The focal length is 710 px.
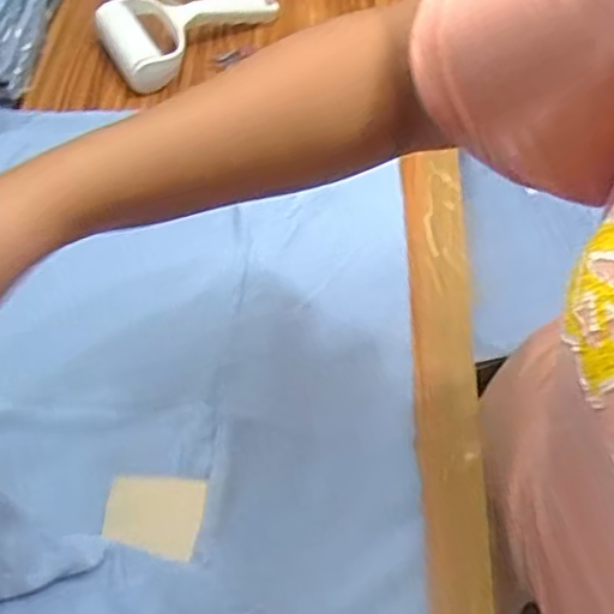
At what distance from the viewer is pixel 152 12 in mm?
721

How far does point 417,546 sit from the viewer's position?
0.466m

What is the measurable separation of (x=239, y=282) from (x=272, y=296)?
29 millimetres

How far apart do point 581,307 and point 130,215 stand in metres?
0.184

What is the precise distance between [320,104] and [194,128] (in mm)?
69

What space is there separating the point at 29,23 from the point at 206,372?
0.425 meters

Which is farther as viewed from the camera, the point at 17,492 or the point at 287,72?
the point at 17,492

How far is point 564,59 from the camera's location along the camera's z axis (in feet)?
0.892

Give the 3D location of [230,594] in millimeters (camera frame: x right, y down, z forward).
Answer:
(-47, 171, 430)

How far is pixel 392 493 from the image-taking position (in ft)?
1.573

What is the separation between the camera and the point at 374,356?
53.0 cm

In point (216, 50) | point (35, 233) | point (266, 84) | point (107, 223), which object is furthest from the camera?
point (216, 50)

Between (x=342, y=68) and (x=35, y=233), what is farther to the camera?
(x=342, y=68)

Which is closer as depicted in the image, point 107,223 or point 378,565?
point 107,223

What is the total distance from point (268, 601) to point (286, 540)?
37 millimetres

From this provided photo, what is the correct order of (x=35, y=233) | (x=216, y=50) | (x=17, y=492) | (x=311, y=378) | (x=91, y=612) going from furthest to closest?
1. (x=216, y=50)
2. (x=311, y=378)
3. (x=17, y=492)
4. (x=91, y=612)
5. (x=35, y=233)

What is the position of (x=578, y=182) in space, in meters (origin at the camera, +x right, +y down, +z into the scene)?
(0.114, -0.053, 0.320)

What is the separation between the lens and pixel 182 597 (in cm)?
42.1

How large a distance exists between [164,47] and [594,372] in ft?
2.013

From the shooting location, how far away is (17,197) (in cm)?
25.9

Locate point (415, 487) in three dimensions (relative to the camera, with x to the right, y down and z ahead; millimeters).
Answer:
(68, 117, 484)

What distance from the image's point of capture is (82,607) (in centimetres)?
39.8

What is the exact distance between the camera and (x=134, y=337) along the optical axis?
53.7 cm
